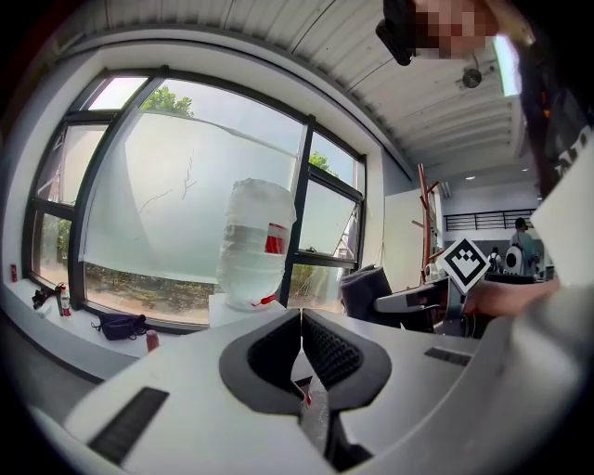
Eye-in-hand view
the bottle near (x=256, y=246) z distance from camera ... 44.2 cm.
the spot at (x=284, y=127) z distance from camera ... 119.1 cm.
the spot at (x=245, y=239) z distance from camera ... 43.5 cm.
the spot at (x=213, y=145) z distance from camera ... 89.1 cm.
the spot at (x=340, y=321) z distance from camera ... 8.3 cm.
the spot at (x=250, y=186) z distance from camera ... 46.4 cm.
